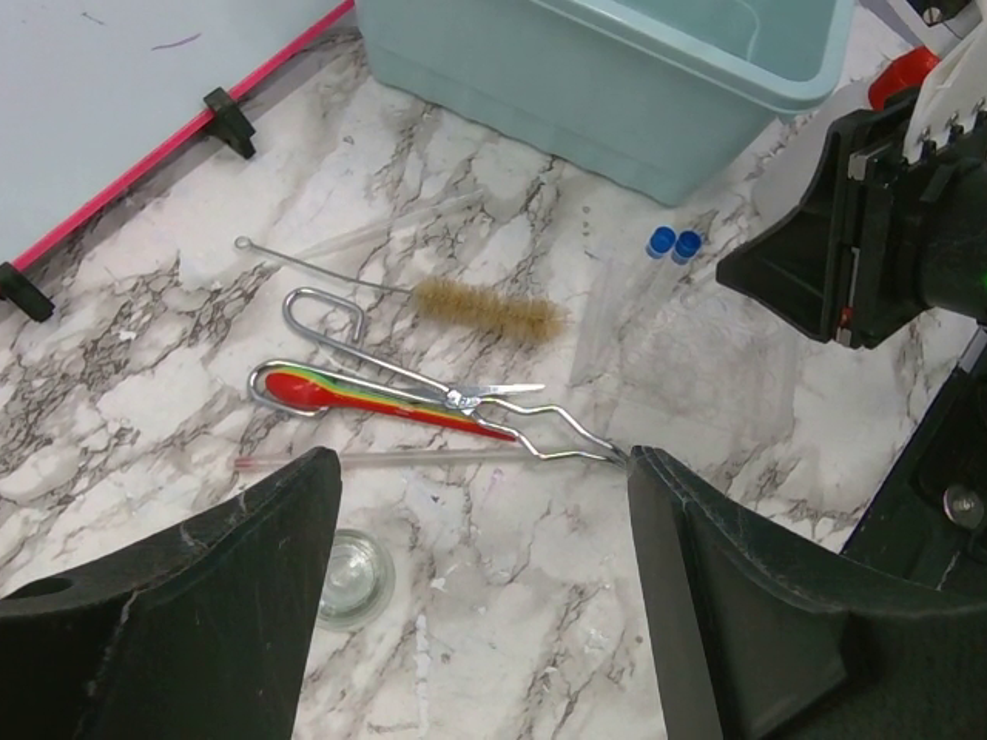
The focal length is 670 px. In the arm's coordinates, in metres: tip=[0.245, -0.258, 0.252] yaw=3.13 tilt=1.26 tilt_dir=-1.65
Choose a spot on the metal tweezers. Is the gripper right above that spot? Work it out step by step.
Metal tweezers: at (461, 400)
Where the gripper would land: (414, 569)
Error right in the picture: about 0.022 m
Error up in the picture: about 0.094 m
Picture right, in the arm's axes = (cos(yaw), sin(yaw)) = (cos(3.13), sin(3.13)) = (-1.000, 0.012)
Picture up, in the arm's axes = (-sin(yaw), cos(yaw)) = (-0.012, -1.000)
Move = error right * picture right + error up * picture up = 0.022 * (-1.000, 0.012) + 0.094 * (-0.012, -1.000) = (-0.023, -0.094) m
New position = tip + move = (0.245, -0.258) + (-0.023, -0.094) = (0.222, -0.352) m
Distance to move = sqrt((-0.023)^2 + (-0.094)^2) = 0.097 m
Lined up (within 0.02 m)? 0.097 >= 0.02, so no
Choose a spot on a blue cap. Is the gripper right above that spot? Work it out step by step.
Blue cap: at (665, 238)
Where the gripper would land: (414, 569)
Error right in the picture: about 0.122 m
Error up in the picture: about 0.166 m
Picture right, in the arm's axes = (cos(yaw), sin(yaw)) = (cos(3.13), sin(3.13)) = (-1.000, 0.012)
Picture up, in the arm's axes = (-sin(yaw), cos(yaw)) = (-0.012, -1.000)
Move = error right * picture right + error up * picture up = 0.122 * (-1.000, 0.012) + 0.166 * (-0.012, -1.000) = (-0.124, -0.165) m
New position = tip + move = (0.245, -0.258) + (-0.124, -0.165) = (0.121, -0.423) m
Distance to move = sqrt((-0.124)^2 + (-0.165)^2) = 0.206 m
Lined up (within 0.02 m)? 0.206 >= 0.02, so no
